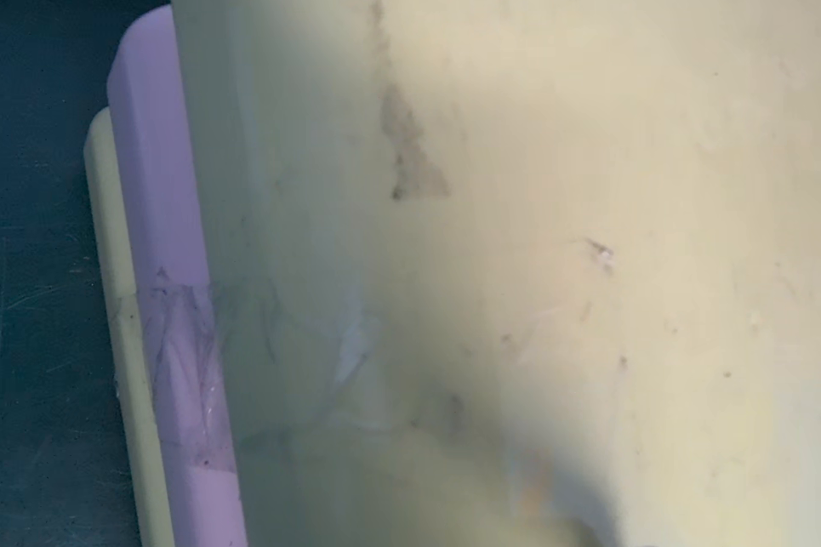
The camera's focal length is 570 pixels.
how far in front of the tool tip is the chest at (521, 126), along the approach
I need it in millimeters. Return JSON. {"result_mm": 26}
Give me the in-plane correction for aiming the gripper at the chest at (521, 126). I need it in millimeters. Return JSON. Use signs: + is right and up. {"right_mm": 26, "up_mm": 58}
